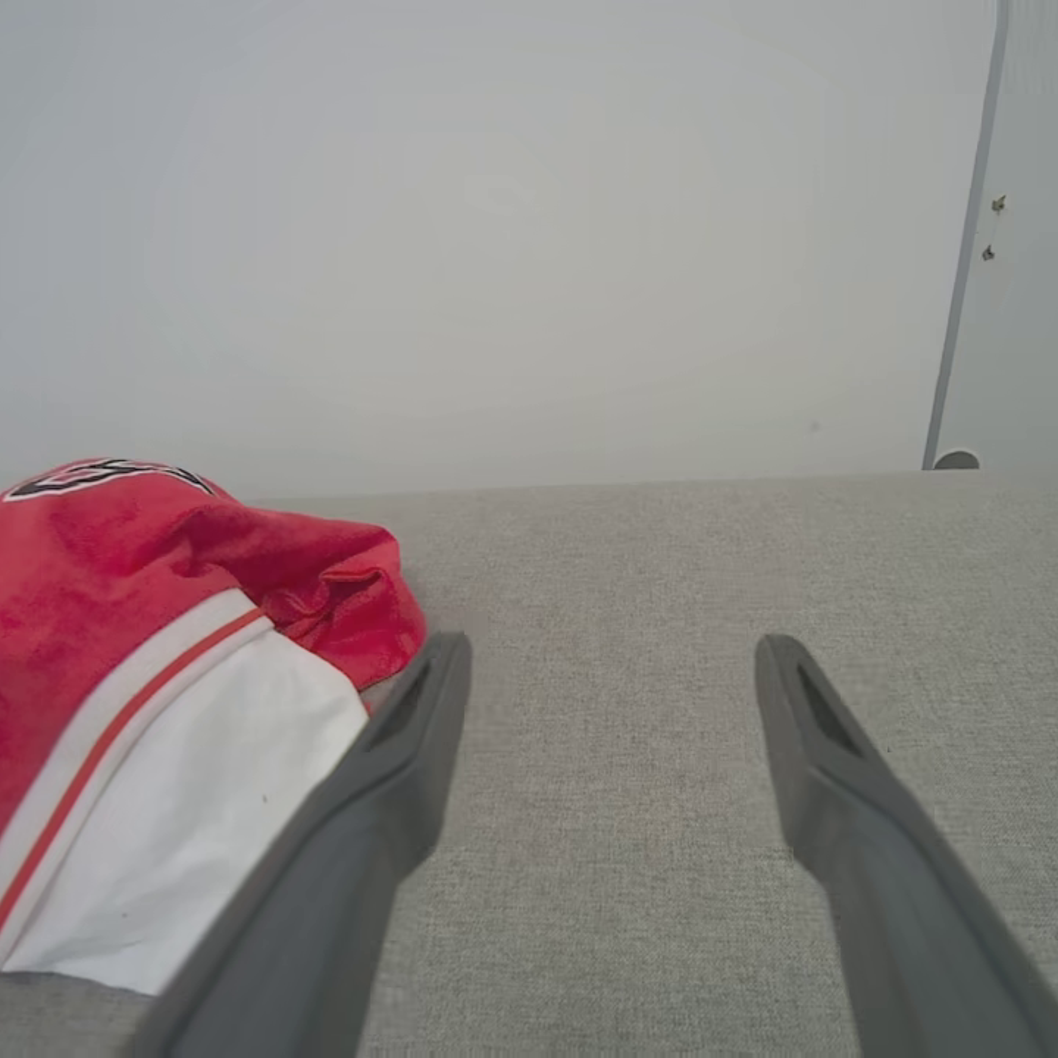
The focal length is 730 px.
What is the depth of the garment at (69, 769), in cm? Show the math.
Physical span ≈ 15.5 cm
Endpoints: (26, 968), (137, 462)
Apparent span = sqrt((137 - 26)^2 + (968 - 462)^2) = 518 px
Distance = focal length * physical span / apparent span = 730 * 15.5 / 518 = 21.8 cm
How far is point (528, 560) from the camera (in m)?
0.374
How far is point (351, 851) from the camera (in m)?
0.074
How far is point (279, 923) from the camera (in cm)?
6.5
